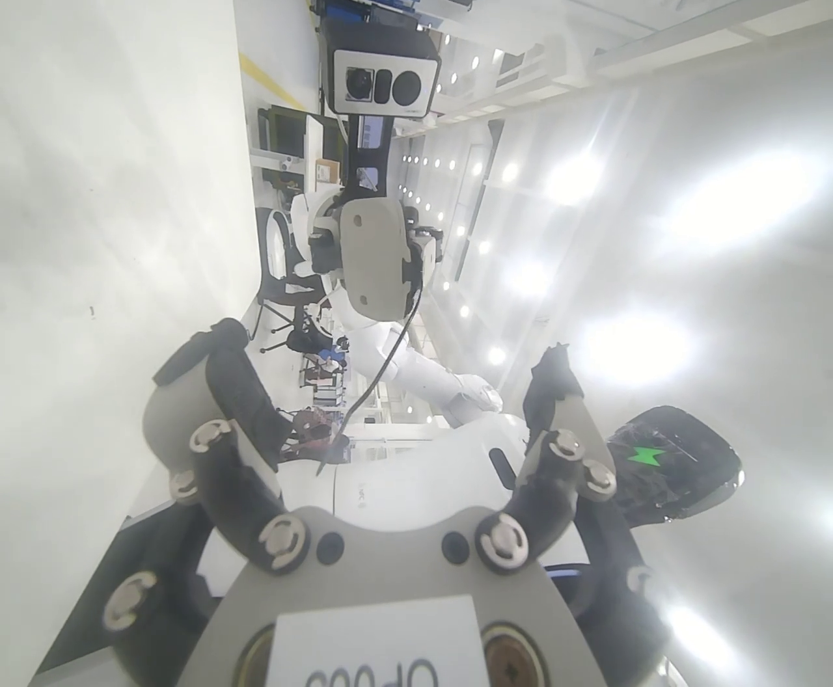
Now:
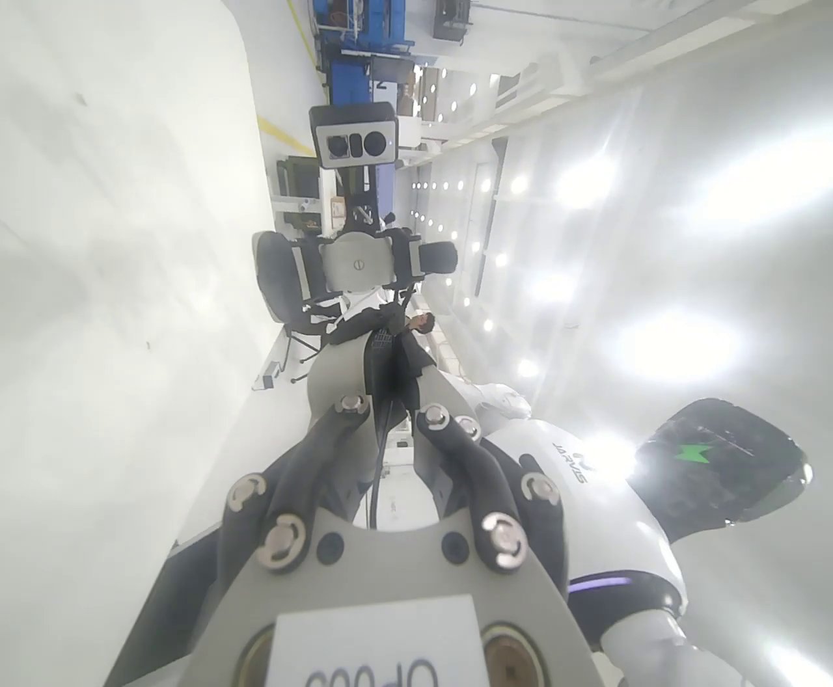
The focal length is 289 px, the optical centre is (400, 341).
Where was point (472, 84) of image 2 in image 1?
[475, 57]
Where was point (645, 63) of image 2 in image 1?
[646, 63]
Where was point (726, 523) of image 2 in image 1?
[665, 519]
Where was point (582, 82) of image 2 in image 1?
[584, 74]
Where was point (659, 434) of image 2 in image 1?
[618, 436]
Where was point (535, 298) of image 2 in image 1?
[513, 289]
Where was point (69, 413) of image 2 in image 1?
out of view
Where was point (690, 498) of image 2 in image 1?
[638, 496]
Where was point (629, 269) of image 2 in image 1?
[603, 270]
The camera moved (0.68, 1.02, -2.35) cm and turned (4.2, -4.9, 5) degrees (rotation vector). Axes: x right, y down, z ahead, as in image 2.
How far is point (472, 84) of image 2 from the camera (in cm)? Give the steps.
Same point in image 1: (475, 57)
Lens distortion: small
Corrected for the turn = (475, 57) rotated by (-4.2, 4.9, -5) degrees = (473, 84)
Disparity in x = 473 - 472 = 1 px, too small to triangulate
Depth by eye ≈ 559.4 cm
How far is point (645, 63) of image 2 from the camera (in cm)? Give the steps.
Same point in image 1: (646, 63)
Lens distortion: small
Corrected for the turn = (646, 63) rotated by (-4.2, 4.9, -5) degrees = (647, 62)
Disparity in x = 647 - 645 = 2 px, too small to triangulate
Depth by eye ≈ 351.9 cm
